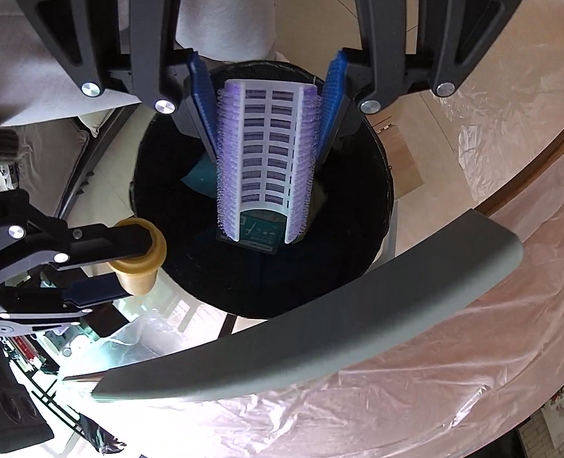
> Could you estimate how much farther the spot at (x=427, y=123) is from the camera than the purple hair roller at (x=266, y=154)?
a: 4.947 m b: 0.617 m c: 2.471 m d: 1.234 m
b
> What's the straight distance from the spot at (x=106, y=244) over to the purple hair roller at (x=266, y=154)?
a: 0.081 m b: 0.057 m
a
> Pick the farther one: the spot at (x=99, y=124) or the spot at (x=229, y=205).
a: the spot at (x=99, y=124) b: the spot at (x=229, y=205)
a
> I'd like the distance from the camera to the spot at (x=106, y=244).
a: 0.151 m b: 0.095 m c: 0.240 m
b
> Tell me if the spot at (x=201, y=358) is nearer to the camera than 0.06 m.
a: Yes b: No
b
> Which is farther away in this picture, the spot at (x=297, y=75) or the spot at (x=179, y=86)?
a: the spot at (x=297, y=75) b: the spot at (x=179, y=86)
a
